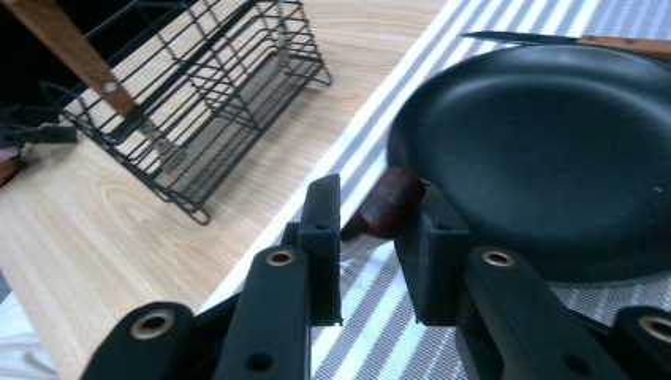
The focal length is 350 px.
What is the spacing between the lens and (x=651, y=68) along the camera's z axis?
0.796ft

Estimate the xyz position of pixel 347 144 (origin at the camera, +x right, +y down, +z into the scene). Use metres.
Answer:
(0.012, -0.042, 0.324)

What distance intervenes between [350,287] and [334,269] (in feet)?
0.568

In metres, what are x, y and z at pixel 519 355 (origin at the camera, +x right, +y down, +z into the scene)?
(0.026, 0.024, 0.049)

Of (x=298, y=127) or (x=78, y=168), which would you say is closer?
(x=298, y=127)

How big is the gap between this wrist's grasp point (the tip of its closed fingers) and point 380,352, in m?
0.137

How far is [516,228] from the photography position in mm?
223

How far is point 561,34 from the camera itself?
328mm

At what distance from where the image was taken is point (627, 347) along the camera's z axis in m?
0.054

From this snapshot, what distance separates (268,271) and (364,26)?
44.0 centimetres

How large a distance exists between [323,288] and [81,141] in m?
0.543

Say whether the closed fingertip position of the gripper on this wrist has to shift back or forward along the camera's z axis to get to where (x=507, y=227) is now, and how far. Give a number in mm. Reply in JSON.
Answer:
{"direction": "forward", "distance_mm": 113}

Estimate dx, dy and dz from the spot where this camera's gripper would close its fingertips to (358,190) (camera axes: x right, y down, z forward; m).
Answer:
(0.011, -0.006, 0.176)

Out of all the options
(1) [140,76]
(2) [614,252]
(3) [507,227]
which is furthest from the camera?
(1) [140,76]

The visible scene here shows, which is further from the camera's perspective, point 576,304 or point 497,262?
point 576,304

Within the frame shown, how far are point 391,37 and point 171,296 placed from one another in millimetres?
358

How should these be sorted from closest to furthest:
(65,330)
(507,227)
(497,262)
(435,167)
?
(497,262)
(507,227)
(435,167)
(65,330)

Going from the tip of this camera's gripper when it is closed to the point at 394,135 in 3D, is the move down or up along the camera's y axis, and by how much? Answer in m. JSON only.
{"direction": "up", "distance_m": 0.050}

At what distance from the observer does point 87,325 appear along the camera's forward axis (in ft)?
0.946

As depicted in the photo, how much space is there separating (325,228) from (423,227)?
2.3cm

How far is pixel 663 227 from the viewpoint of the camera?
0.194m

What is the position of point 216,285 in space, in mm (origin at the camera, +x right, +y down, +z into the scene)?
(-95, 77, 274)

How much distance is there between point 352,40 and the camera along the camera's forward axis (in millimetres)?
428

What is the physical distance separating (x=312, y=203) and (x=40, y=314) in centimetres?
36.3

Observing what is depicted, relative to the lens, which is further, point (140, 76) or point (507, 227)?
point (140, 76)

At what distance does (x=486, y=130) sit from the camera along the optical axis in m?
0.276

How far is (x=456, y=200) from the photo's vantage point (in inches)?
9.74
